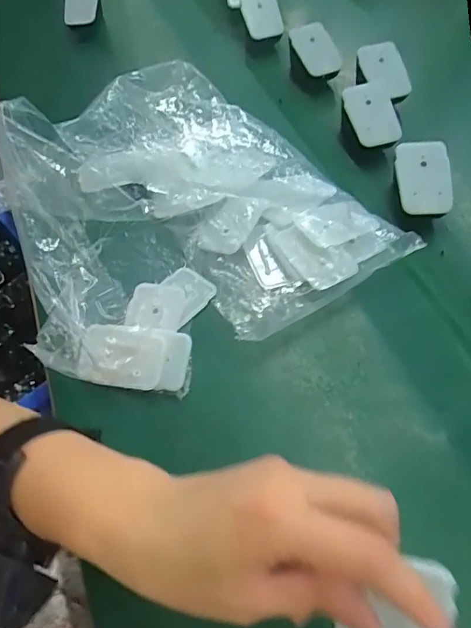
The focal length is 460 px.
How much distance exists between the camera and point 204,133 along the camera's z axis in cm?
44.1

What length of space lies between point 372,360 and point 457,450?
8.0cm

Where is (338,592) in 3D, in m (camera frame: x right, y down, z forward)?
(0.042, 0.113, 0.184)

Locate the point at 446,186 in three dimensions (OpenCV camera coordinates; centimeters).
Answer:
(17.5, -10.5, 39.2)

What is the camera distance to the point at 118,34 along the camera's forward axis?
26.11 inches

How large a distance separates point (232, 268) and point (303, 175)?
0.350ft

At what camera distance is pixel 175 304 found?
0.369 metres

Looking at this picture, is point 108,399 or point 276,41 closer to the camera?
point 108,399

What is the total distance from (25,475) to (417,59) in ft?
4.877

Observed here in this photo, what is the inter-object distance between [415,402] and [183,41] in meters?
0.738

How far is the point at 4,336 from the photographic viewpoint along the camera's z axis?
568mm

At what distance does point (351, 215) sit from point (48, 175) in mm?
257

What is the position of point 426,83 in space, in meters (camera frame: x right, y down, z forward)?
(0.575, -0.693, 1.430)

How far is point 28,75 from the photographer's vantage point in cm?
81.6

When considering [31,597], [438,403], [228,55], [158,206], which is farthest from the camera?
[228,55]

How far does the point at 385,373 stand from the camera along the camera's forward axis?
1.092 feet

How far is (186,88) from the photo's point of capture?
1.530 feet

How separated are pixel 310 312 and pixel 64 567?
11.90 inches

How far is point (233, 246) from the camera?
389 mm

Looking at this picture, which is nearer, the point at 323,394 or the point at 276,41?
the point at 323,394

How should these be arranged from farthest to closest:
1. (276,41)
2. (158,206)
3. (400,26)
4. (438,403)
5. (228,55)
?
(400,26)
(228,55)
(276,41)
(158,206)
(438,403)

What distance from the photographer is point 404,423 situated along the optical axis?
12.28 inches

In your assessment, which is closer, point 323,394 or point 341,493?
point 341,493
